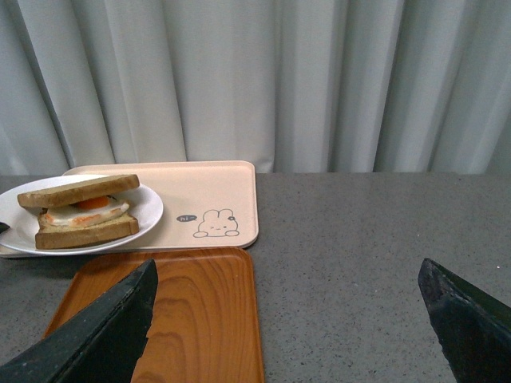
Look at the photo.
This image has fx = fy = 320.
Lining up with the orange-brown wood-grain tray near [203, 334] — what's the left/right and up/down move for the gripper (cm)? Format: JSON Positive means right and down. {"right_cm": -6.4, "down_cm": 22.2}
What's the depth of the orange-brown wood-grain tray in this frame (cm)? Format: JSON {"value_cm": 33.0}
